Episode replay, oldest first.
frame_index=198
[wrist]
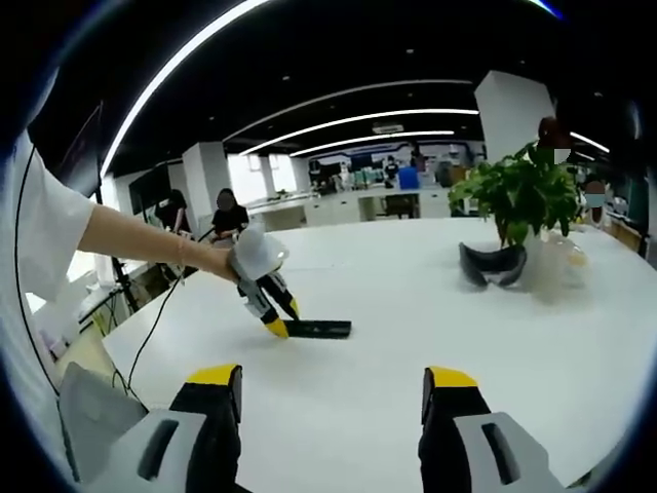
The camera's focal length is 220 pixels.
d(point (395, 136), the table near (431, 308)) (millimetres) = 5011
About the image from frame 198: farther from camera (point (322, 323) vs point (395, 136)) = point (395, 136)
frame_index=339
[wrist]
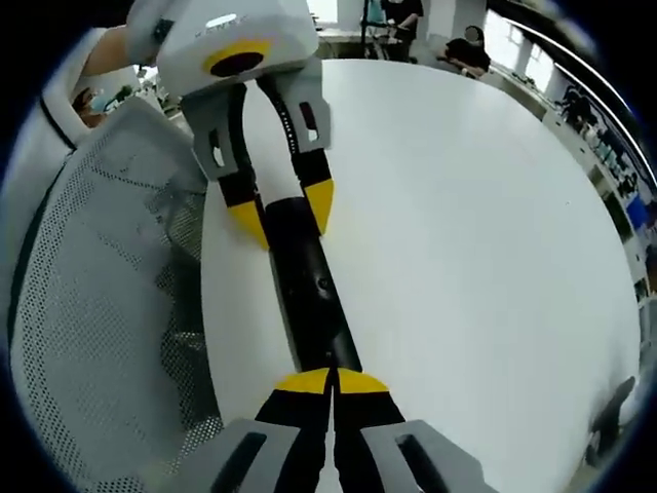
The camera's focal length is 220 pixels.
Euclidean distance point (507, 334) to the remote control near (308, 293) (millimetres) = 180
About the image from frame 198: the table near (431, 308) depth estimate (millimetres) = 381
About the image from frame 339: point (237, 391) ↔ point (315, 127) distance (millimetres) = 193
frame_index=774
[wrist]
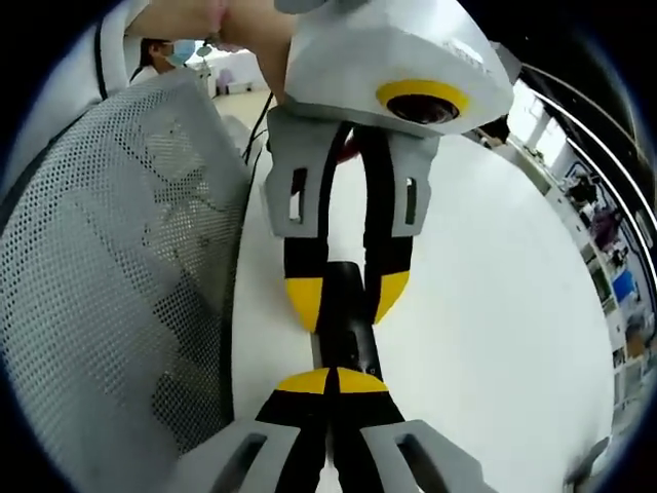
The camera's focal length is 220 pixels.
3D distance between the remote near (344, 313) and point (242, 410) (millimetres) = 99
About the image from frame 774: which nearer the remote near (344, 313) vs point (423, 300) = remote near (344, 313)
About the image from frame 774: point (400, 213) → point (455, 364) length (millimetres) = 138
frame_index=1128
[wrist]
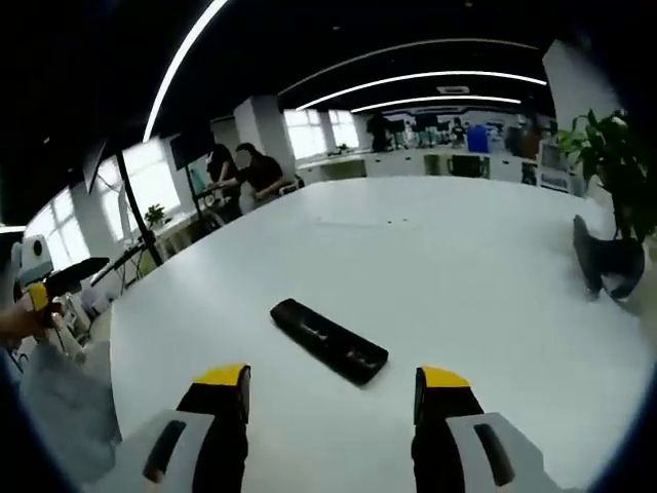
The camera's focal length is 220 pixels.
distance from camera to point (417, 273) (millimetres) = 281
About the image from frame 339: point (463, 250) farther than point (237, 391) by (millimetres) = 44
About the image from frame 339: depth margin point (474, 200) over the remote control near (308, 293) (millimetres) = 46
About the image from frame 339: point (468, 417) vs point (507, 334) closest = point (468, 417)
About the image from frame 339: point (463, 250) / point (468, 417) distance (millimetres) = 148
